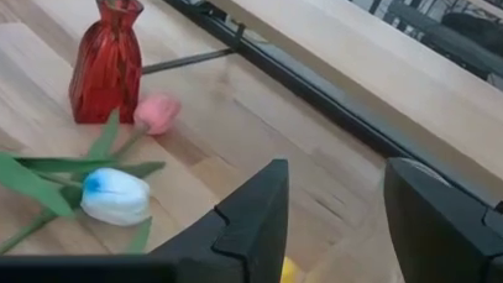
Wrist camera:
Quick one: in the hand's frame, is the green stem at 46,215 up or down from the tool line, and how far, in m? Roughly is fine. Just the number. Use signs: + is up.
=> -0.11
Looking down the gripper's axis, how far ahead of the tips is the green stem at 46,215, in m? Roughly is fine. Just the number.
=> 0.13
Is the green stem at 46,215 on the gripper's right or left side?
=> left
